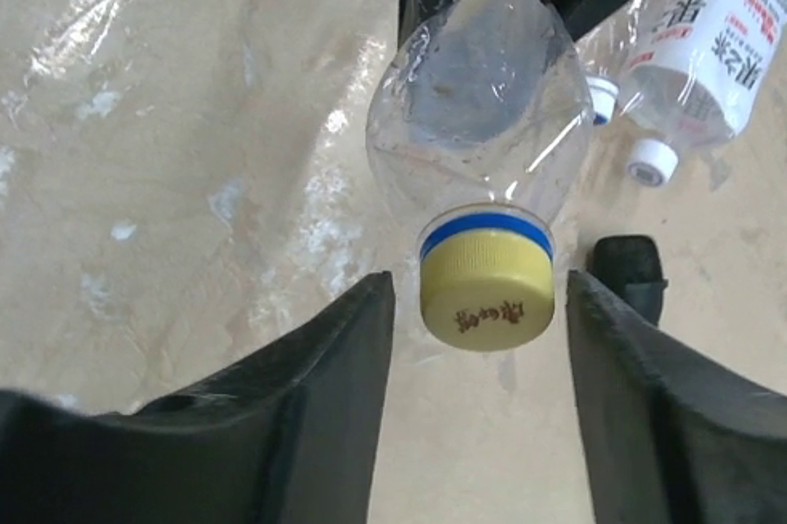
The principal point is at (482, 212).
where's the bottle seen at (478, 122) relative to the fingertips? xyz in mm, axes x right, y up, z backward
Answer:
[0, 40, -5]
